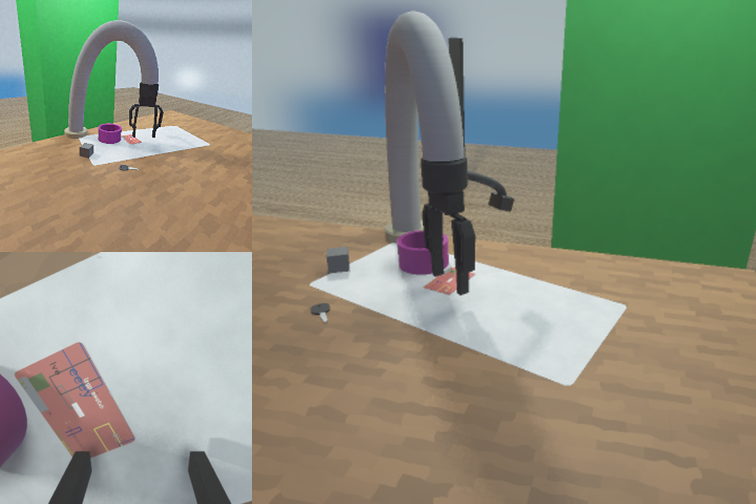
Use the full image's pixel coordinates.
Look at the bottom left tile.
The photo places the point at x=197, y=434 at a depth of 14.8 cm.
Along the camera's viewing axis, the point at x=44, y=371 is 13.9 cm out.
In this image, the card @ x=75, y=401 is behind the point at x=38, y=298 by roughly 2.1 cm.
